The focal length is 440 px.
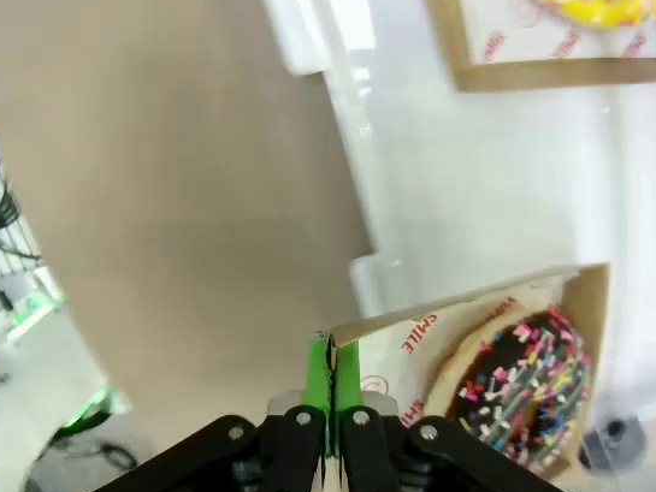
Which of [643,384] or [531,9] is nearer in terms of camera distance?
[531,9]

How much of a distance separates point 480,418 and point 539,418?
1.35 inches

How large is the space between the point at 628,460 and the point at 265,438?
0.28m

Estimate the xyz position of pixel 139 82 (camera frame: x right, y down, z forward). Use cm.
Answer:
(-11.0, -9.6, 22.6)

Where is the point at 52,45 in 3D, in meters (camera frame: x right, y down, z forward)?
(-0.175, -0.129, 0.218)

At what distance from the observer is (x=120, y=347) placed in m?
0.32

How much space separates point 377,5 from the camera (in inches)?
7.44

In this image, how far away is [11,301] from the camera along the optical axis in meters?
0.46

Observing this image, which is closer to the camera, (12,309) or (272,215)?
(272,215)

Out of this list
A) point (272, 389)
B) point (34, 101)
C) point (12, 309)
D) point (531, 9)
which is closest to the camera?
point (531, 9)

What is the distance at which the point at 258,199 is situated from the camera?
251 mm

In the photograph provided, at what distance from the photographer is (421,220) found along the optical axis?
0.24 m

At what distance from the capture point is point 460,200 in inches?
9.05

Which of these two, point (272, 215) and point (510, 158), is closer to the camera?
point (510, 158)

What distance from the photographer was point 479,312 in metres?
0.16

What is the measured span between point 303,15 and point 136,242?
183 mm

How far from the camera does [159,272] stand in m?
0.28

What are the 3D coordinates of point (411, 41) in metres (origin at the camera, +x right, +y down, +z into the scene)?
(0.041, -0.100, 0.196)

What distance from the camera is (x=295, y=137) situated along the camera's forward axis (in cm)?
23.2

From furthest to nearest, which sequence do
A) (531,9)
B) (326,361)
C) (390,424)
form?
(531,9), (326,361), (390,424)

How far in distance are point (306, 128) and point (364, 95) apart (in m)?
0.04

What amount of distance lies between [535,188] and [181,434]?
13.81 inches

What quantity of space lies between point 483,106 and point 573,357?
5.10 inches
